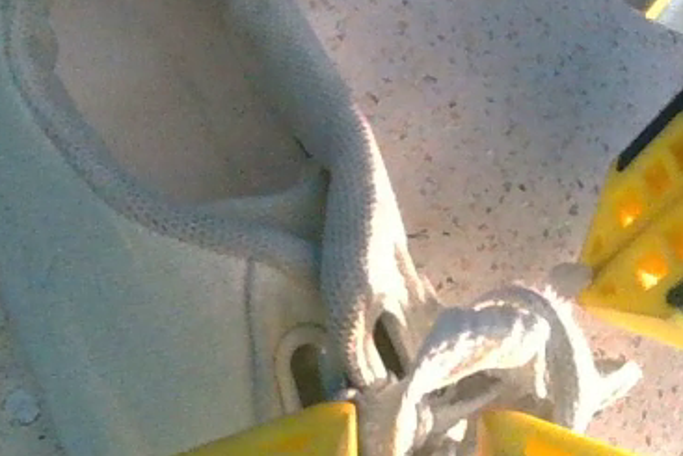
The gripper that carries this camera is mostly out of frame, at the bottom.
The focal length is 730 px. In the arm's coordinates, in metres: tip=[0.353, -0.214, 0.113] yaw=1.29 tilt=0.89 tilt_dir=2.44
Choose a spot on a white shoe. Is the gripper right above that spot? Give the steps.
White shoe: pixel (92, 296)
Where the gripper would land: (393, 447)
Gap right in the picture ≈ -0.040 m
Gap up in the picture ≈ 0.022 m
Picture right, in the arm's axes = (cos(yaw), sin(yaw)) = (cos(1.29), sin(1.29)) = (0.277, 0.961)
Picture up, in the arm's axes = (-sin(yaw), cos(yaw)) = (-0.961, 0.277)
Move = gap right × picture right + gap up × picture up = -0.040 × (0.277, 0.961) + 0.022 × (-0.961, 0.277) = (-0.032, -0.032) m
Goal = tip + move = (0.353, -0.214) + (-0.032, -0.032) = (0.321, -0.246) m
Length of the move = √((-0.032)² + (-0.032)²) = 0.045 m
Lined up (within 0.02 m)? 0.045 ≥ 0.02, so no
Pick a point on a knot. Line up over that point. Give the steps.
Knot: pixel (462, 375)
Where the gripper would land: (393, 447)
Gap right in the picture ≈ 0.012 m
Gap up in the picture ≈ 0.011 m
Picture right, in the arm's axes = (cos(yaw), sin(yaw)) = (cos(1.29), sin(1.29)) = (0.277, 0.961)
Picture up, in the arm's axes = (-sin(yaw), cos(yaw)) = (-0.961, 0.277)
Move = gap right × picture right + gap up × picture up = 0.012 × (0.277, 0.961) + 0.011 × (-0.961, 0.277) = (-0.007, 0.015) m
Goal = tip + move = (0.353, -0.214) + (-0.007, 0.015) = (0.346, -0.199) m
Length of the move = √((-0.007)² + 0.015²) = 0.017 m
Lined up to begin with (within 0.02 m)? 0.017 < 0.02, so yes
